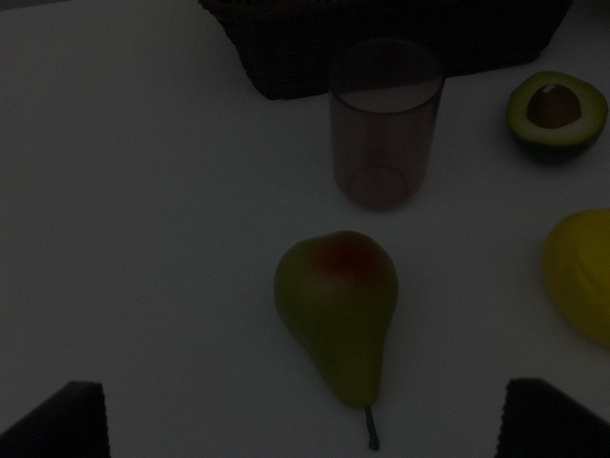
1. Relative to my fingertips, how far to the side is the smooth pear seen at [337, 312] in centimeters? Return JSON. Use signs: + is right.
{"right_cm": 2.4}
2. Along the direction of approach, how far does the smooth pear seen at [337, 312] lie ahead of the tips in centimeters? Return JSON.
{"value_cm": 19.1}
